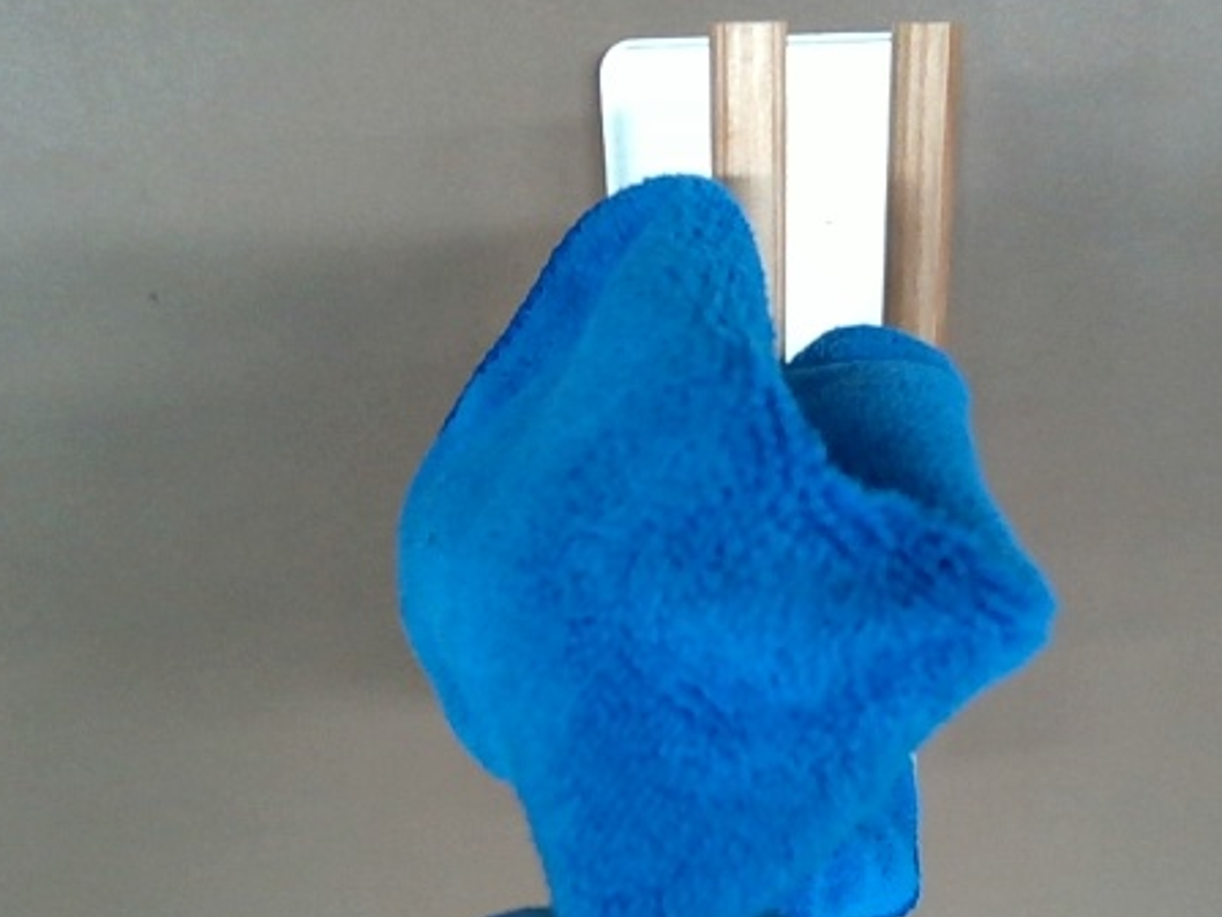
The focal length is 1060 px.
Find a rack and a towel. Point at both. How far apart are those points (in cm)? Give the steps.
Rack: at (833, 137), depth ~ 33.1 cm
Towel: at (710, 615), depth ~ 12.9 cm
Gap across the image ~ 12.6 cm
Depth gap = 33.1 - 12.9 = 20.2 cm
Total distance = sqrt(gap across the image**2 + depth gap**2) = sqrt(12.6**2 + 20.2**2) = 23.8 cm
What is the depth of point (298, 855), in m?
0.410
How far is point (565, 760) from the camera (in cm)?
12.8
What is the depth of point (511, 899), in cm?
42.3
